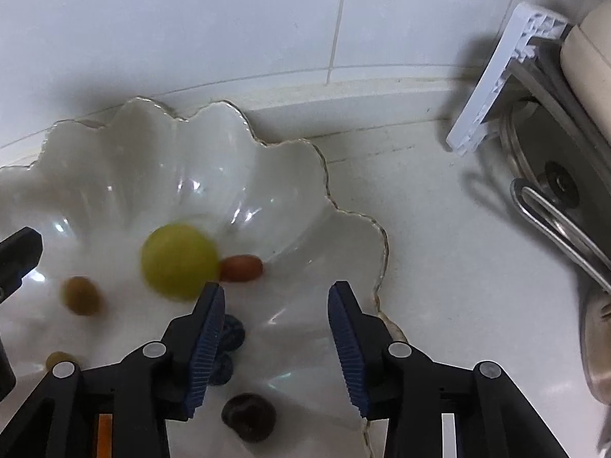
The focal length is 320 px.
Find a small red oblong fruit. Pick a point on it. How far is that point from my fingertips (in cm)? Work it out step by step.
Where the fingertips would meet: at (279, 292), depth ≈ 12.9 cm
Small red oblong fruit: at (241, 267), depth ≈ 19.1 cm
Forward = object depth - fingertip depth = 19.1 - 12.9 = 6.2 cm
Right of the fingertips ≈ -2.2 cm
Down from the fingertips ≈ 0.1 cm
Straight-line distance = sqrt(forward^2 + right^2 + down^2) = sqrt(6.2^2 + (-2.2)^2 + 0.1^2) = 6.6 cm
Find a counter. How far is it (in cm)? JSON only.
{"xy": [452, 243], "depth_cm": 23.0}
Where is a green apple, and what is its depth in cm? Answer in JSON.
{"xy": [179, 261], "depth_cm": 17.2}
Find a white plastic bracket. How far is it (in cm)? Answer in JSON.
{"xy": [498, 78], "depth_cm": 18.3}
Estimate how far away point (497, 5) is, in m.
0.198
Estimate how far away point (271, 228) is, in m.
0.194
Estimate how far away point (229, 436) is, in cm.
14.6
